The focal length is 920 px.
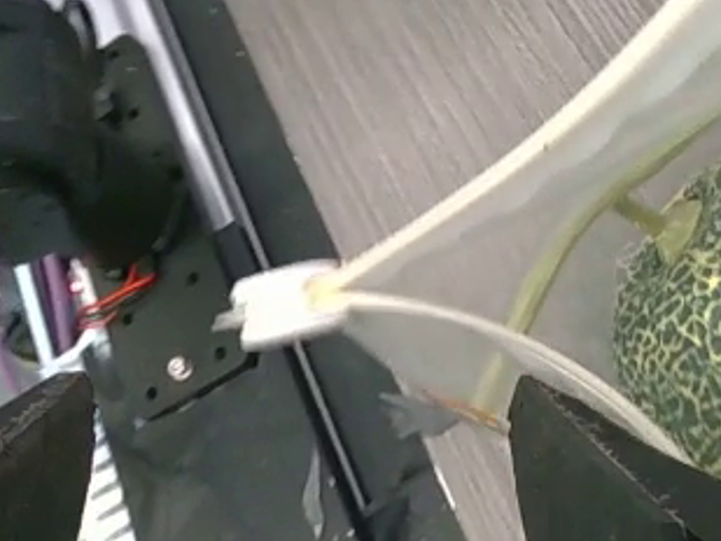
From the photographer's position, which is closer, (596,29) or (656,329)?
(656,329)

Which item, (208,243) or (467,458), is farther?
(208,243)

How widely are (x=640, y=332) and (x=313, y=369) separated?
18.4cm

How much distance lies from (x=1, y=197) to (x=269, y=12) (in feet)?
0.597

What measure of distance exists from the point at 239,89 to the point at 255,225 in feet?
0.242

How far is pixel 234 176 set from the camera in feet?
1.449

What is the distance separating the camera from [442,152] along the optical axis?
0.395 m

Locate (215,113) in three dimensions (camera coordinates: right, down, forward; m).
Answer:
(-0.073, -0.079, 0.458)

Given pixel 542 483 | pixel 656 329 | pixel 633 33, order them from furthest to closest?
pixel 633 33, pixel 656 329, pixel 542 483

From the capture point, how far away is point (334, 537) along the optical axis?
370 millimetres

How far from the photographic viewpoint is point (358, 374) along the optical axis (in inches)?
15.44

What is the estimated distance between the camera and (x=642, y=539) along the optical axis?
3.65 inches

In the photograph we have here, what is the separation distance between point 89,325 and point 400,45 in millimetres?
201

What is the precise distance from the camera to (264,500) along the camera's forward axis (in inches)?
15.19

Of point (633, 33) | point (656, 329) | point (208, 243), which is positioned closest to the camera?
point (656, 329)

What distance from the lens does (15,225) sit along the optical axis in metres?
0.348

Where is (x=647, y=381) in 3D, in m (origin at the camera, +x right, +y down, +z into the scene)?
(0.076, 0.029, 0.245)

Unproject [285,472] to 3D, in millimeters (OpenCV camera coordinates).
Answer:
(-32, 86, 386)

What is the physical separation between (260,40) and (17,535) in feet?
1.215

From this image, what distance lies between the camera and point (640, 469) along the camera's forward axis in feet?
0.344

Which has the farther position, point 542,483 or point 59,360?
point 59,360

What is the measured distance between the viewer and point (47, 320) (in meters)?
0.465

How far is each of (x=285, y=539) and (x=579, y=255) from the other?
0.547 feet
